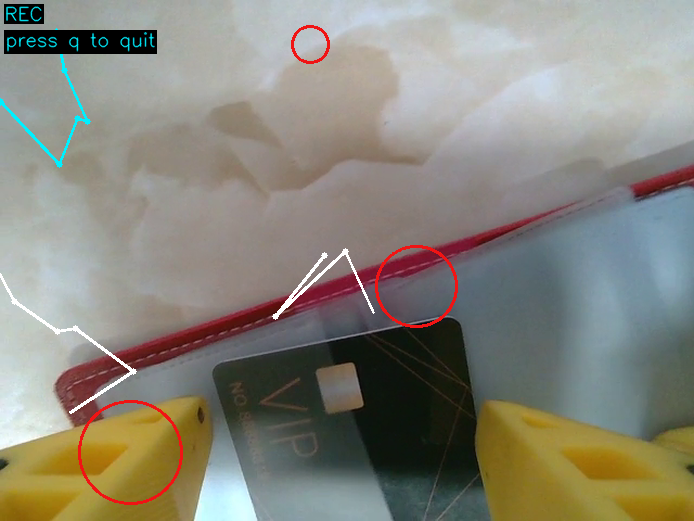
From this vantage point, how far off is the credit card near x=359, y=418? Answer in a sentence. It's about 9.5 centimetres away.
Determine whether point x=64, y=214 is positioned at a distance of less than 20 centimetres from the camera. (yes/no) yes
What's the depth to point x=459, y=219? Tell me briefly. Somewhere near 9.5 centimetres.
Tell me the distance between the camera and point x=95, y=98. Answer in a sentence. It's 9.0 centimetres away.
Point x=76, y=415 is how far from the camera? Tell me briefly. 10.3 centimetres, roughly.
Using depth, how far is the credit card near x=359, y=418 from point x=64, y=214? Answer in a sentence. They're about 8.0 centimetres apart.
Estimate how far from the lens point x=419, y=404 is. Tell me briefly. About 9.4 centimetres from the camera.
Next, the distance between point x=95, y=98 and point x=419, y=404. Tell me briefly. Looks like 9.6 centimetres.
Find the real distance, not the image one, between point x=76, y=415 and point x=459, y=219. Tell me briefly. Roughly 10.3 centimetres in a straight line.
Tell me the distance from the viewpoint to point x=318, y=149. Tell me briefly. About 9.2 centimetres.
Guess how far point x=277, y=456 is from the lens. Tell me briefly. Depth: 9.8 centimetres.
